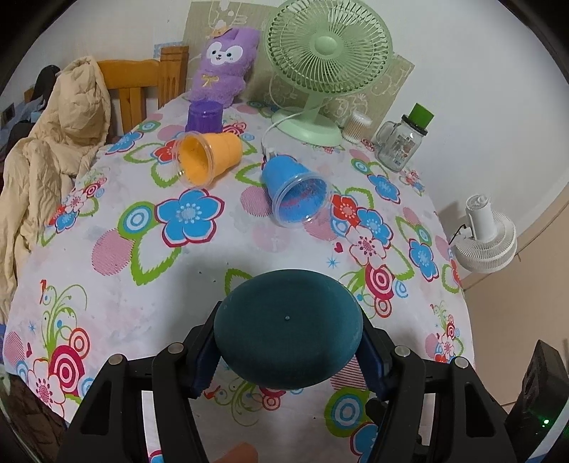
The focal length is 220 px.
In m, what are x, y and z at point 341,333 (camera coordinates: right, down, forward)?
(0.022, 0.034, 0.081)

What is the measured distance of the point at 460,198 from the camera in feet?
2.18

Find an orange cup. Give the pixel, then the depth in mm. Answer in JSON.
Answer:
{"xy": [210, 159], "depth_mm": 227}

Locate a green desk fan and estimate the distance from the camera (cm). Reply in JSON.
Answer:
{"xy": [320, 64], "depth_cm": 26.1}

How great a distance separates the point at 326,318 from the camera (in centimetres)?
8.4

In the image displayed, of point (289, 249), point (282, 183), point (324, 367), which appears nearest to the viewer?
point (324, 367)

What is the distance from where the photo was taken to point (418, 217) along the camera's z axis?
1.321 ft

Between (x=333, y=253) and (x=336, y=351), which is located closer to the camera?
(x=336, y=351)

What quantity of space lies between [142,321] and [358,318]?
18.9cm

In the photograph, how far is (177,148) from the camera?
0.816 ft

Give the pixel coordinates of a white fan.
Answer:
[487,235]

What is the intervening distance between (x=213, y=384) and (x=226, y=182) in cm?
25.2

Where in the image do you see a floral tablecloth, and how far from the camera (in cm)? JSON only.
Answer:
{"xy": [117, 221], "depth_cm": 20.9}

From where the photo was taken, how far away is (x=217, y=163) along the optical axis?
24.5cm

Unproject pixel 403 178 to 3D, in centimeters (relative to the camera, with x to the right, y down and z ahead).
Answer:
(30.3, -18.1, 48.9)

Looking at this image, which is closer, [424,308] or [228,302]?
[228,302]

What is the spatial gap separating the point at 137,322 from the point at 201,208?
155mm

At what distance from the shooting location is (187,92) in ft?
1.45

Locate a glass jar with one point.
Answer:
(400, 144)

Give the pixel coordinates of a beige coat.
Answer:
[46, 153]

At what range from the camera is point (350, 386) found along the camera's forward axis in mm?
188

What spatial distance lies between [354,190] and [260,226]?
0.672 feet

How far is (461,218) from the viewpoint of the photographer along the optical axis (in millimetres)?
737
